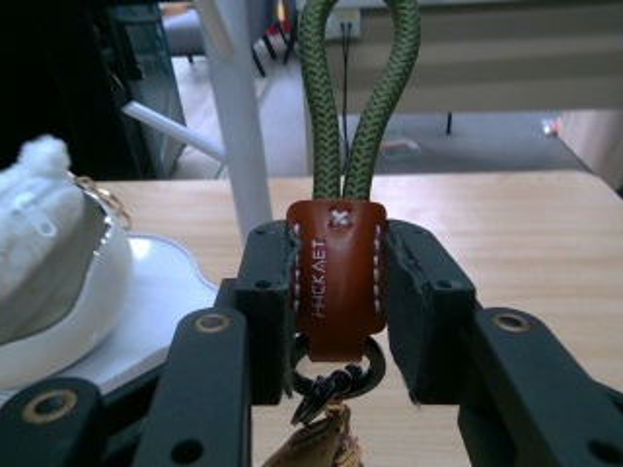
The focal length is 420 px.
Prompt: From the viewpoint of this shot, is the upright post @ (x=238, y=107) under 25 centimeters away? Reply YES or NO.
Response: YES

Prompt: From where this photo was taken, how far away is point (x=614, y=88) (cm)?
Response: 142.1 centimeters

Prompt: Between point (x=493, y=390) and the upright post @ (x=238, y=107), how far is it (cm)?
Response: 16.5 centimeters

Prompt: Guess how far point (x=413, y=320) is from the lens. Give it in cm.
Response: 7.8 centimeters

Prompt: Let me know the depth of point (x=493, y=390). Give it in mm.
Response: 63 millimeters

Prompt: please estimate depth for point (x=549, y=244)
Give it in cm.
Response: 36.0 centimeters

